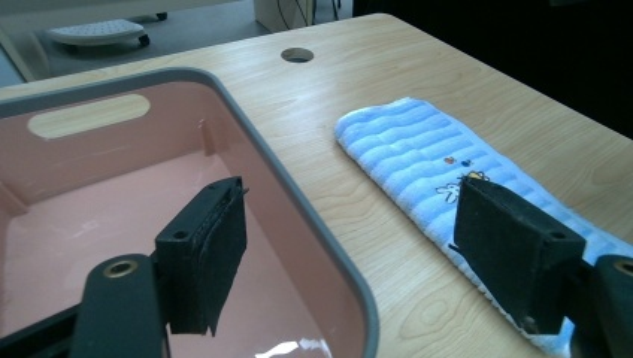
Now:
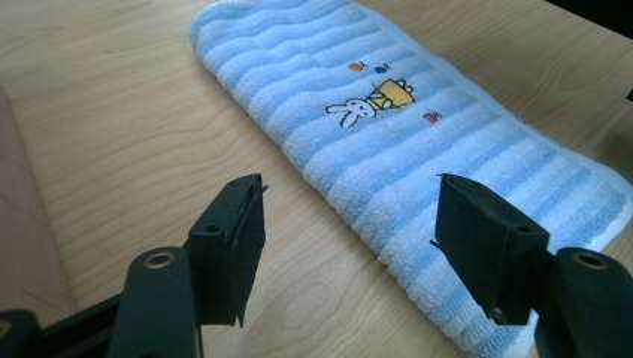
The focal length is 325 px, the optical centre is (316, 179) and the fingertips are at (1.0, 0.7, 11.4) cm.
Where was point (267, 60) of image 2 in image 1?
[392, 153]
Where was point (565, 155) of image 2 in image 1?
[597, 233]
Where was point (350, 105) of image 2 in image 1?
[449, 187]
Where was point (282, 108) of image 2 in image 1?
[410, 187]
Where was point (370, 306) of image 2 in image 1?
[474, 316]
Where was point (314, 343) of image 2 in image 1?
[442, 335]
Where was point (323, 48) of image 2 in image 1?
[425, 145]
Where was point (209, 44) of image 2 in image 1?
[352, 138]
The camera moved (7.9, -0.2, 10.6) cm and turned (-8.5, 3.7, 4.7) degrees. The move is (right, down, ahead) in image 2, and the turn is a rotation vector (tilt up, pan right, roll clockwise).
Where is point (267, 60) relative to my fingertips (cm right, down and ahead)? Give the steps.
Match in image 1: (392, 153)
Lens distortion: small
Without the rotation = (392, 153) rotated by (8.5, -3.7, -4.7) degrees = (367, 99)
Shift in x = 367 - 267 = 100 px
Pixels from centre = 367 - 316 = 51 px
Depth = (focal length × move right - pixels from centre × move ahead) / shift = (325 × 7.9 - 51 × 10.6) / 100 = (2567.5 - 540.6) / 100 = 2026.9 / 100 = 20.3 cm
Right of the camera = (x - centre x) × depth / focal length = (267 - 316) × 20.3 / 325 = -3.1 cm
Down from the camera = (y - centre y) × depth / focal length = (60 - 179) × 20.3 / 325 = -7.4 cm
From the fingertips = (right, down, depth) - fingertips = (-3.1, -7.4, 20.3) - (1.0, 0.7, 11.4) = (-4.1, -8.1, 8.9) cm
If I closed now, would that point be between the fingertips? no
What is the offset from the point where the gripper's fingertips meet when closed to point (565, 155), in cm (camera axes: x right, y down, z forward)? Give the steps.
Match in image 1: (597, 233)
Lens distortion: small
Without the rotation = (597, 233) rotated by (8.5, -3.7, -4.7) degrees = (562, 162)
Shift in y = 162 - 155 = 7 px, too small to triangulate
Depth ≈ 17.4 cm
Right of the camera = (x - centre x) × depth / focal length = (565 - 316) × 17.4 / 325 = 13.3 cm
Down from the camera = (y - centre y) × depth / focal length = (155 - 179) × 17.4 / 325 = -1.3 cm
From the fingertips = (right, down, depth) - fingertips = (13.3, -1.3, 17.4) - (1.0, 0.7, 11.4) = (12.3, -2.0, 6.0) cm
If I closed now, would that point be between the fingertips? no
